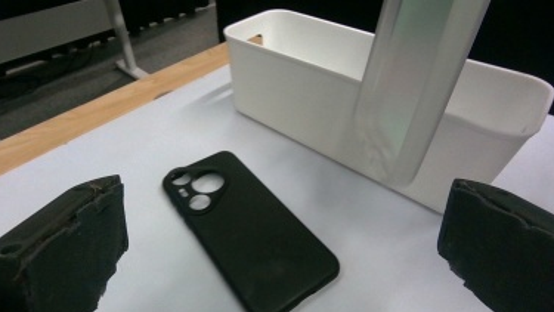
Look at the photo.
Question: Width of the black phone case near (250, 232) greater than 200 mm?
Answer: no

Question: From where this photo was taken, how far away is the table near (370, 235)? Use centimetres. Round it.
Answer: approx. 26 cm

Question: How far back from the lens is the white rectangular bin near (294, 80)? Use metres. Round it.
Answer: approx. 0.29 m

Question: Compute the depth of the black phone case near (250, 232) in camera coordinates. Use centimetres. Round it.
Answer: approx. 25 cm

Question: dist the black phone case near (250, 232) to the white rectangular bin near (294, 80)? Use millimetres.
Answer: approx. 144 mm

